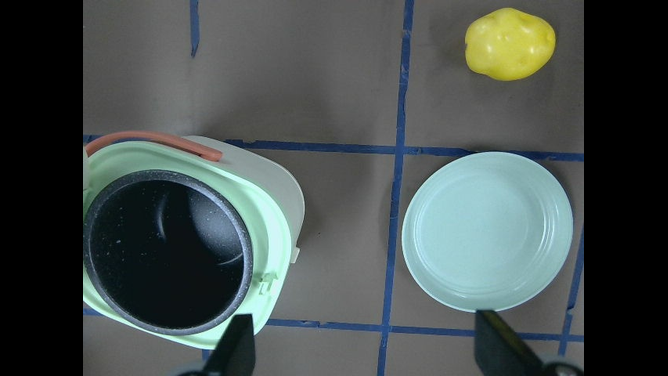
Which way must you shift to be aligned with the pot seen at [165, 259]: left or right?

Left.

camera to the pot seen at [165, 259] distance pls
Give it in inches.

About 14.7 inches.

